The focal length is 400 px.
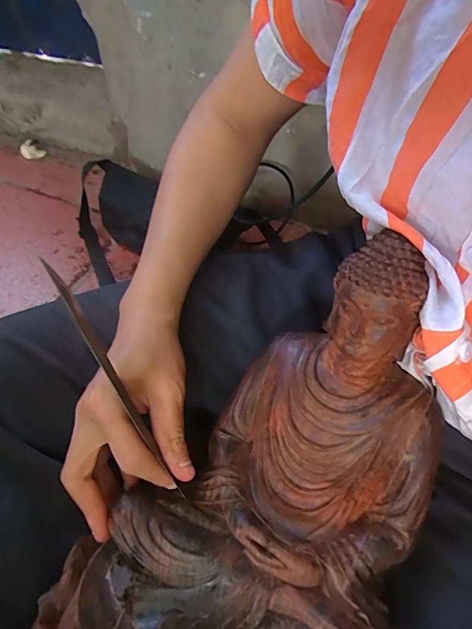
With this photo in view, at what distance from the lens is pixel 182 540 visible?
24.4 centimetres

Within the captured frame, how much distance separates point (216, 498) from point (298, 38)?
30.0 cm

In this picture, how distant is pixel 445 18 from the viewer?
17.1cm

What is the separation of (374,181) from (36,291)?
562 mm

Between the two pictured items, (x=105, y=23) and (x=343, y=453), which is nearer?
(x=343, y=453)

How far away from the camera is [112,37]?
0.654m

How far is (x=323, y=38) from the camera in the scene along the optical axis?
24.7 cm

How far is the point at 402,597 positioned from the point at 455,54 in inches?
11.85

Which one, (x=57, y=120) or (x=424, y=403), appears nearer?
(x=424, y=403)

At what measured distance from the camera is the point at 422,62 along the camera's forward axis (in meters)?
0.185

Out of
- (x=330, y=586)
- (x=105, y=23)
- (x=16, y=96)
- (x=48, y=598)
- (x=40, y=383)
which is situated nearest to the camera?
(x=330, y=586)

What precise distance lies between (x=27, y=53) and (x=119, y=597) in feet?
3.511

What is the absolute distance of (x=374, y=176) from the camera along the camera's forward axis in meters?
0.235

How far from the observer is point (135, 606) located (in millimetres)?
233

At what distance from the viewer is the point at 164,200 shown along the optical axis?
32.8cm

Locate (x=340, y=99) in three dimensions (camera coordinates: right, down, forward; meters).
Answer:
(0.057, -0.118, 0.220)

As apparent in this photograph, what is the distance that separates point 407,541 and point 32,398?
27.6 cm

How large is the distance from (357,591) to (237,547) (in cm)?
7.3

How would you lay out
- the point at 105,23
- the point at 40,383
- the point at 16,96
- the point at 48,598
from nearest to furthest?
the point at 48,598
the point at 40,383
the point at 105,23
the point at 16,96

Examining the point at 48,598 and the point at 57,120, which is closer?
the point at 48,598

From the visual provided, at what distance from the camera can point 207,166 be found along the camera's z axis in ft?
1.070

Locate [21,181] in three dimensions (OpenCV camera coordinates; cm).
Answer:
(-41.6, -25.7, 77.9)

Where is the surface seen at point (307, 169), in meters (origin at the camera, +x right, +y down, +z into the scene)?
(0.118, -0.238, 0.661)
